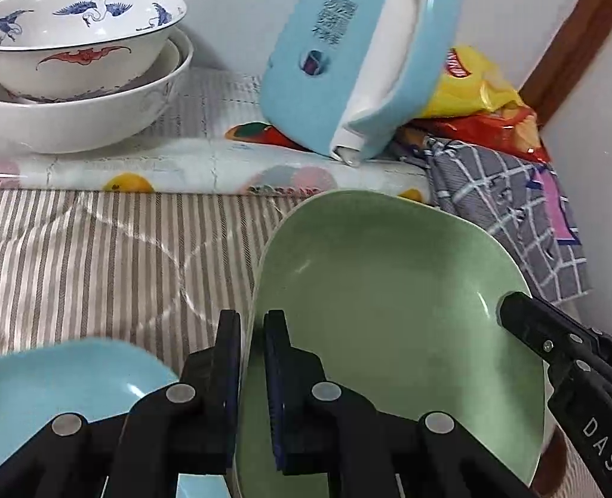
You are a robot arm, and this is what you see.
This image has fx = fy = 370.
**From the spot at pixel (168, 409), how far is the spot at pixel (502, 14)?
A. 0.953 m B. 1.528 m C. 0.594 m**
C. 0.594 m

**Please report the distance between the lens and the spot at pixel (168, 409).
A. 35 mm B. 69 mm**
B. 69 mm

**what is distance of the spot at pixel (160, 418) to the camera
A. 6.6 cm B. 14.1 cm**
A. 6.6 cm

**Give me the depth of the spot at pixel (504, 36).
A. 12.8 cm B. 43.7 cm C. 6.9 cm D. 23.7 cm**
B. 43.7 cm

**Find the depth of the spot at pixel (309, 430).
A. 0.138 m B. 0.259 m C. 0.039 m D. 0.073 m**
D. 0.073 m

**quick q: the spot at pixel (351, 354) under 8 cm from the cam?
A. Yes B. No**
B. No

